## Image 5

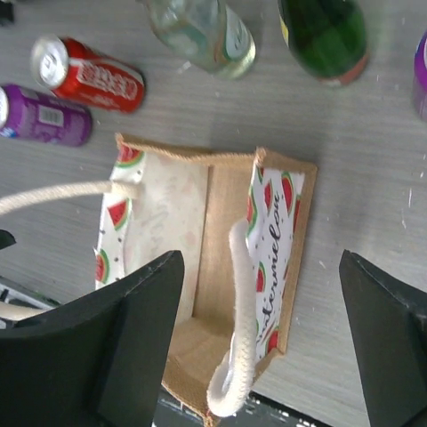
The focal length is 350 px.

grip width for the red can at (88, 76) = 6.2 centimetres.
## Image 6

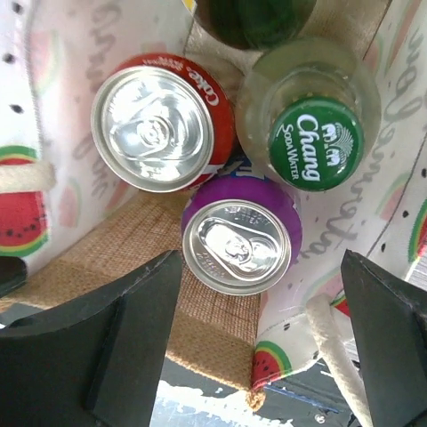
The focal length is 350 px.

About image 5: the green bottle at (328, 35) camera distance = 26.7 centimetres.
